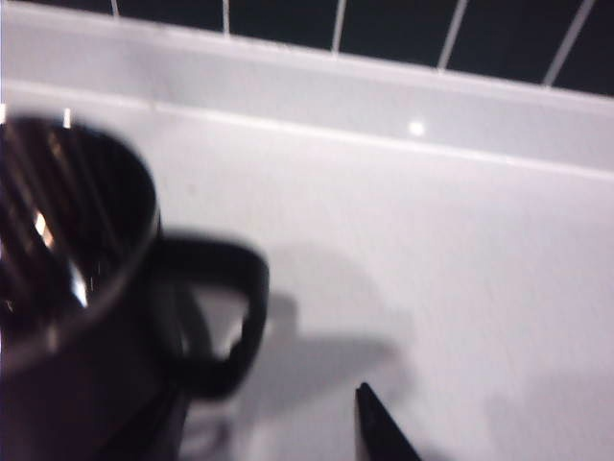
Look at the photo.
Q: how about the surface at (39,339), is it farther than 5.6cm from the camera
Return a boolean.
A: true
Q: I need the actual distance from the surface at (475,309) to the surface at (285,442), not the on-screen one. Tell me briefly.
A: Close to 12.7cm.
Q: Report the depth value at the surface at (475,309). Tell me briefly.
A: I'd say 24.5cm.
